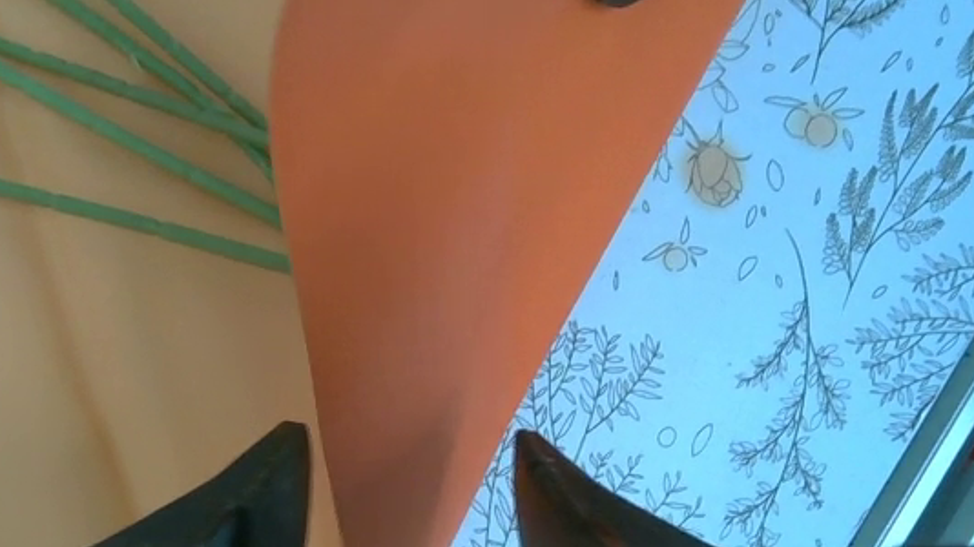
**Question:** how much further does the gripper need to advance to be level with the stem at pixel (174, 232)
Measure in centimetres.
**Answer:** 8.0 cm.

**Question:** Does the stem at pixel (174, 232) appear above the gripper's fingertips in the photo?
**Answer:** Yes.

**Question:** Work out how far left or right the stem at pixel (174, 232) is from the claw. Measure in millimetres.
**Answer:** 70 mm to the left.

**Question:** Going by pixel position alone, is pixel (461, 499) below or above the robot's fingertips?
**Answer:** Below.

